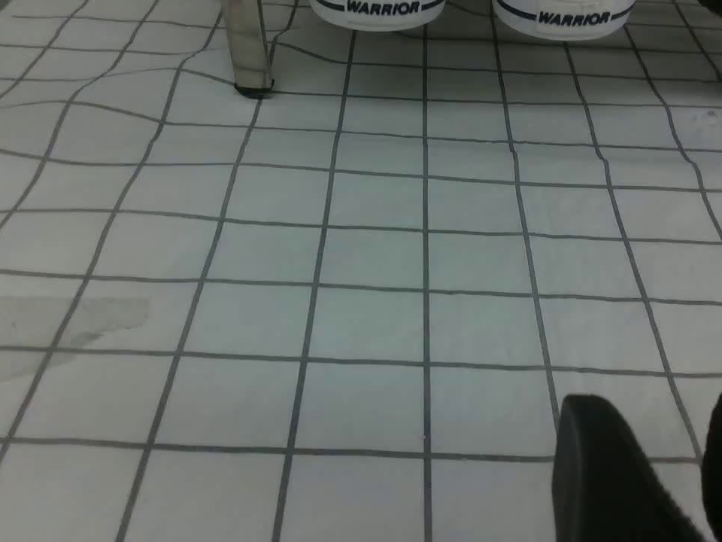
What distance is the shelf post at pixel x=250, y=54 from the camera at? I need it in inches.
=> The shelf post at pixel x=250, y=54 sits about 15.2 in away.
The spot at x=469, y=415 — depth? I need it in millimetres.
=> The camera is 248 mm from the spot at x=469, y=415.
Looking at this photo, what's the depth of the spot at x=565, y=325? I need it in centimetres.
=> I'd estimate 27.9 cm.
